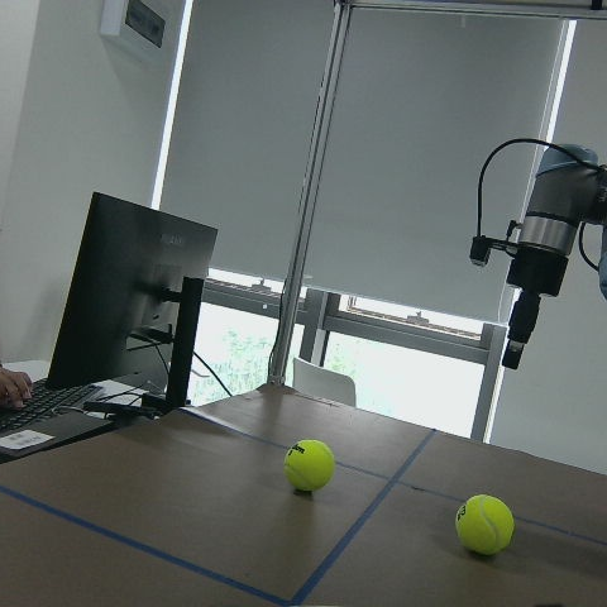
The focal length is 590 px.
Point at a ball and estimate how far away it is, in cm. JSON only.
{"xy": [486, 524], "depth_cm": 68.2}
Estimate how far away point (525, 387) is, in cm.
229.1
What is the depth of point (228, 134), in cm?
281.4
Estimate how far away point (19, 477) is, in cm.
66.5
